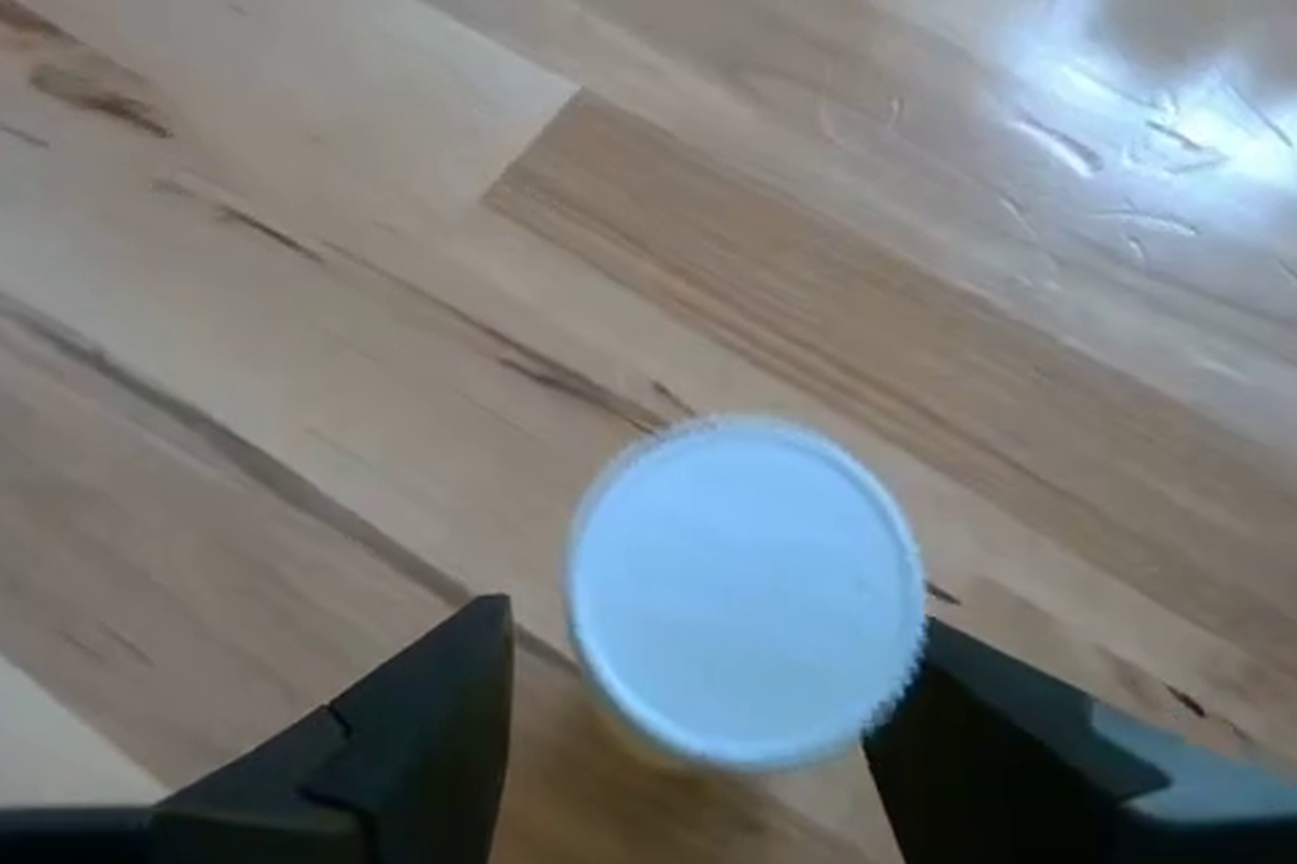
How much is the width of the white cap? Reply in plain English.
To grasp the white cap, the gripper must open about 3 centimeters.
